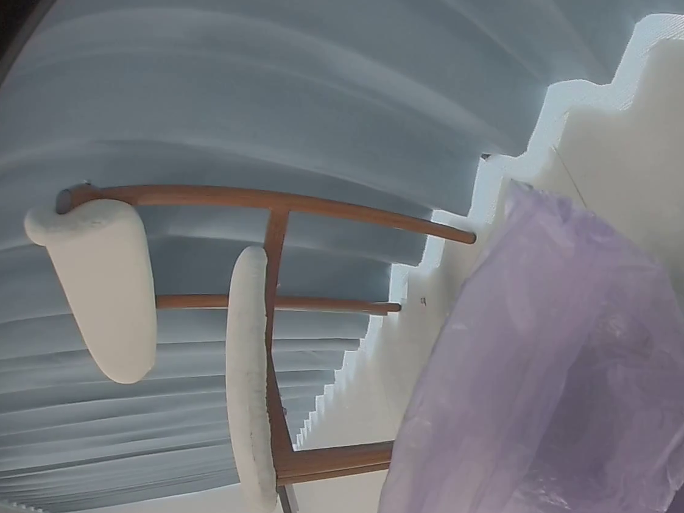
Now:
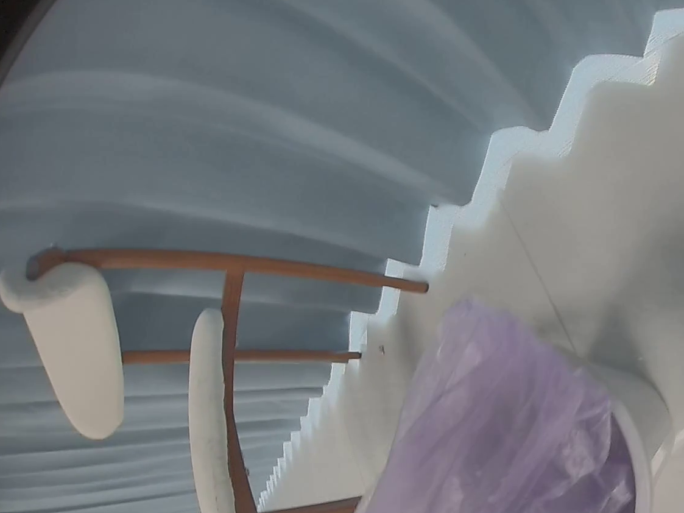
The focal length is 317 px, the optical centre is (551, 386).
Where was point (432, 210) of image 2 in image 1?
[483, 161]
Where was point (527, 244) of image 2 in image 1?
[583, 196]
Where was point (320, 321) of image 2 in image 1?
[361, 271]
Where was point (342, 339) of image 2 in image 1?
[382, 291]
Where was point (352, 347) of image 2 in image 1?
[392, 299]
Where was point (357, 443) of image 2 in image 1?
[392, 396]
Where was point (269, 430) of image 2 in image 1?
[303, 381]
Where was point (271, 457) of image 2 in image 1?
[304, 410]
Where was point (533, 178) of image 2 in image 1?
[591, 130]
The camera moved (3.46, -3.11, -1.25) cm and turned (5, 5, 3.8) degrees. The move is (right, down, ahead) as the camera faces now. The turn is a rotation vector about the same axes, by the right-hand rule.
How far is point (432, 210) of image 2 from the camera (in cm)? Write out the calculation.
In image 1: (483, 161)
Lens distortion: too large to triangulate
Depth ≈ 64.2 cm
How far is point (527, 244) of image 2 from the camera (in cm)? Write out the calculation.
In image 1: (583, 196)
Lens distortion: too large to triangulate
Depth ≈ 54.0 cm
